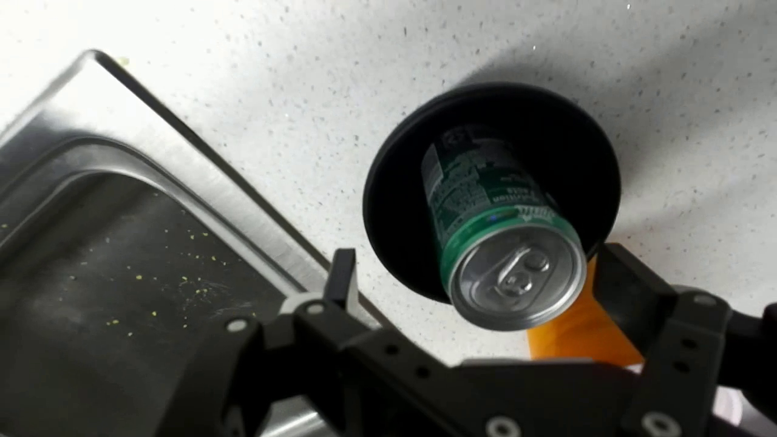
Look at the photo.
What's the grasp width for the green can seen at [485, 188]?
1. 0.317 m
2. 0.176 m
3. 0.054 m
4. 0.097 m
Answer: 3
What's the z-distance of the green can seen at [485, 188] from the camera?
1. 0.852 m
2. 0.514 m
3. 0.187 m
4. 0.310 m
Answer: 3
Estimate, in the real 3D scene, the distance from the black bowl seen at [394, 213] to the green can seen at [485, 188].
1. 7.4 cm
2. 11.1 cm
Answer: 1
